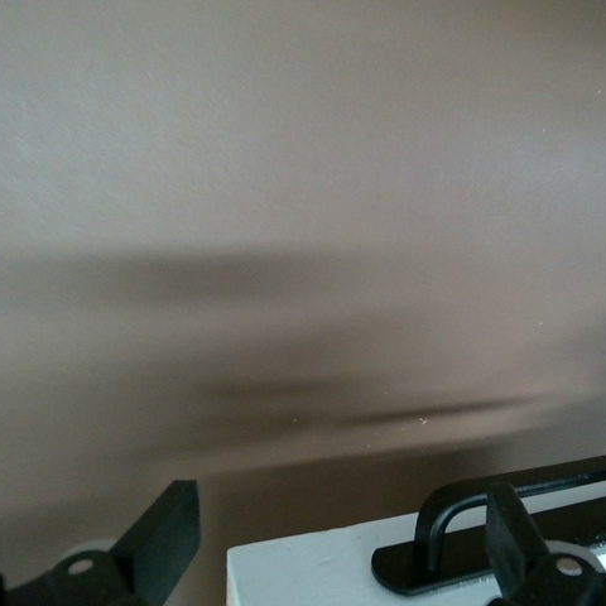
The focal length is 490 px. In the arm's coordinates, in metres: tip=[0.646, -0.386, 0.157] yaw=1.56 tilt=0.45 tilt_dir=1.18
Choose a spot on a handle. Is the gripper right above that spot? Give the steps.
Handle: pixel (586, 475)
Spot straight below the gripper: (251, 349)
Gap right in the picture ≈ 0.133 m
Gap up in the picture ≈ -0.043 m
Picture right, in the arm's axes = (cos(yaw), sin(yaw)) = (cos(1.56), sin(1.56)) = (0.011, 1.000)
Picture up, in the arm's axes = (-sin(yaw), cos(yaw)) = (-1.000, 0.011)
Move = gap right × picture right + gap up × picture up = 0.133 × (0.011, 1.000) + (-0.043) × (-1.000, 0.011) = (0.044, 0.133) m
New position = tip + move = (0.646, -0.386) + (0.044, 0.133) = (0.690, -0.253) m
Length of the move = √(0.044² + 0.133²) = 0.140 m
Lined up (within 0.02 m)? 0.140 ≥ 0.02, so no
